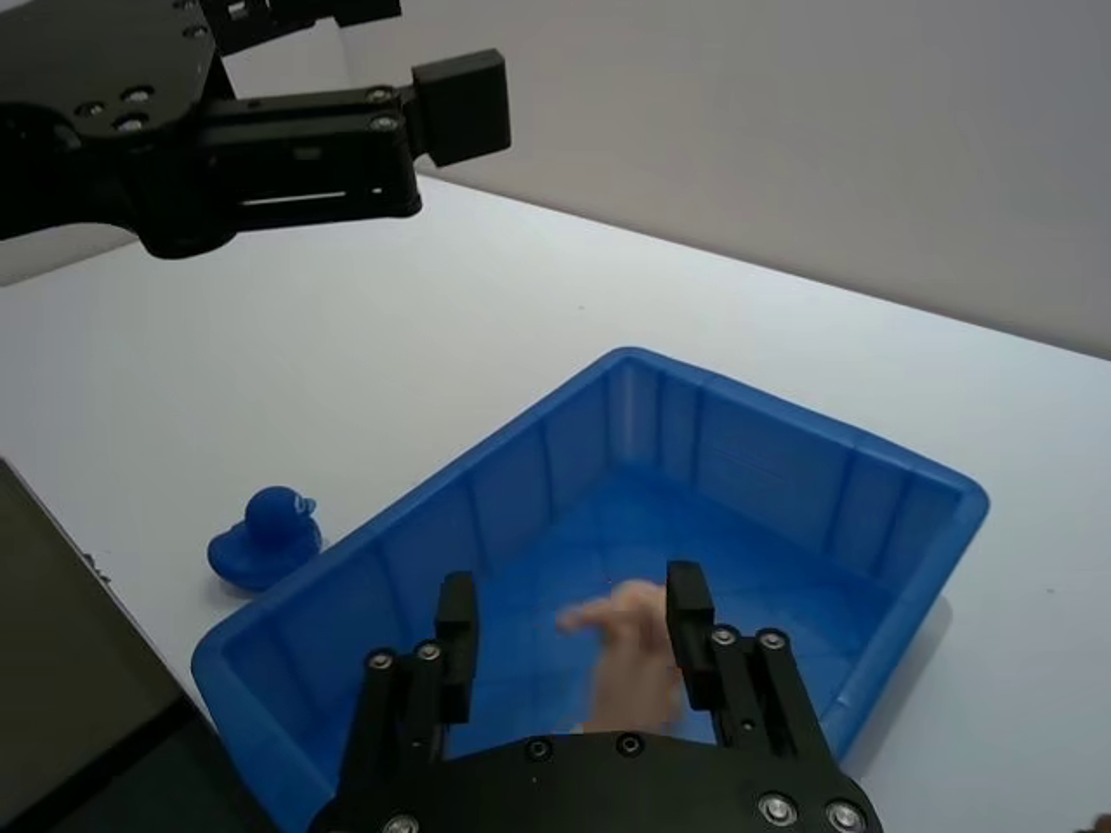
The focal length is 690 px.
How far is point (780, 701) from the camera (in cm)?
13.2
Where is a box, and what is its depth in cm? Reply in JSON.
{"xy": [521, 469], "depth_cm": 31.6}
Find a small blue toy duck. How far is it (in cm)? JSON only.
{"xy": [264, 535], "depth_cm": 32.6}
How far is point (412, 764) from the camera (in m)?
0.117
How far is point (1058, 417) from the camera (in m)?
0.394
